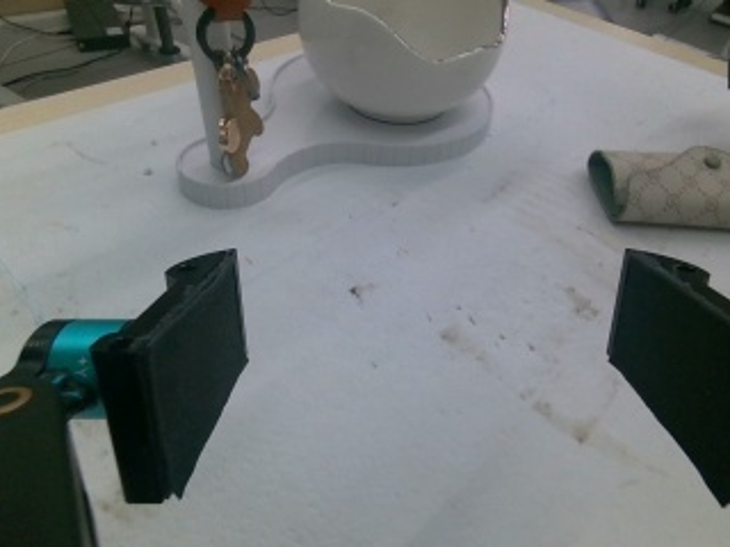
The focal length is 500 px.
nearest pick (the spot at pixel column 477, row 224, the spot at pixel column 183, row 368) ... the spot at pixel column 183, row 368
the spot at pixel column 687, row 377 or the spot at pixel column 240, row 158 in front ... the spot at pixel column 687, row 377
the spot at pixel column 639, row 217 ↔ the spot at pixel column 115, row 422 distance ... 30.6 centimetres
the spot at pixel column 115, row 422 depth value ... 7.1 centimetres
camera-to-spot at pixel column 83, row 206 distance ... 27.6 centimetres
